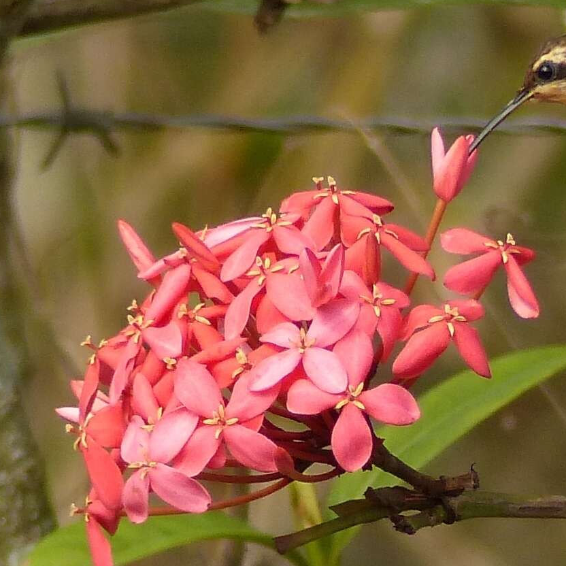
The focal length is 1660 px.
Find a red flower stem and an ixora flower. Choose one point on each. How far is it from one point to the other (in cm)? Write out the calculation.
Red flower stem: at (229, 500), depth ≈ 36.7 cm
Ixora flower: at (271, 354), depth ≈ 35.5 cm
Gap in the image plane ≈ 3.4 cm
Depth gap = 36.7 − 35.5 = 1.2 cm
Total distance = √(gap in the image plane² + depth gap²) = √(3.4² + 1.2²) = 3.6 cm
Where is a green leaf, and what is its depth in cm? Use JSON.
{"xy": [126, 549], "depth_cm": 45.0}
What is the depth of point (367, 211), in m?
0.385
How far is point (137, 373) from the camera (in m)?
0.365
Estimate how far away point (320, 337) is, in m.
0.349
